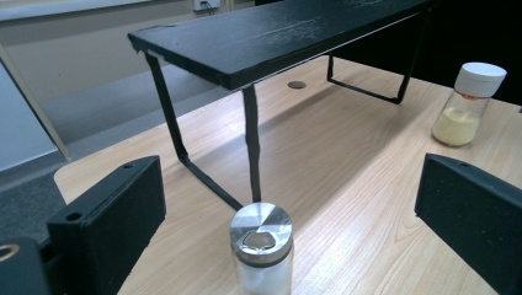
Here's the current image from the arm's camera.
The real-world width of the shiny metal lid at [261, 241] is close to 6.6 cm.
